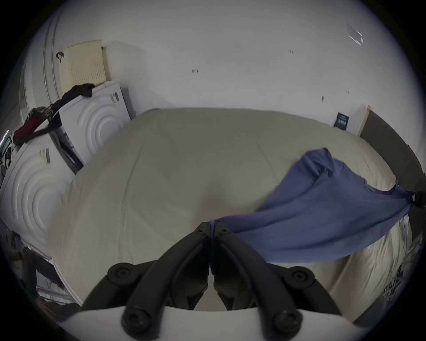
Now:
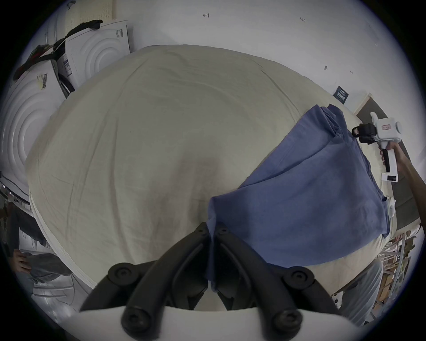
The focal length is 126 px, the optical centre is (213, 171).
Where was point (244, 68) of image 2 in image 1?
[240, 156]
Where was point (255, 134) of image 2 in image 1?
hidden
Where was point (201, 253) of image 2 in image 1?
on the gripper
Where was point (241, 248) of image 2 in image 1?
on the gripper
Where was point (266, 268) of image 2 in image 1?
on the gripper
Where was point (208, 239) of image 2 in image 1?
on the gripper
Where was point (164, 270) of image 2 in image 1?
on the gripper
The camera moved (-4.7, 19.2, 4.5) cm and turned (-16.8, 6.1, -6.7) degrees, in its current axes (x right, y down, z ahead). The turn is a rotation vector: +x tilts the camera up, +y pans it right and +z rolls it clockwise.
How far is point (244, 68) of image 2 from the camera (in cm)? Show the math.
Same point in image 1: (240, 156)
Lens distortion: too large to triangulate
Depth ≈ 32.0 cm
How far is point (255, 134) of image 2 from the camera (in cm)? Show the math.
Same point in image 1: hidden, so can't triangulate
Depth ≈ 17.2 cm
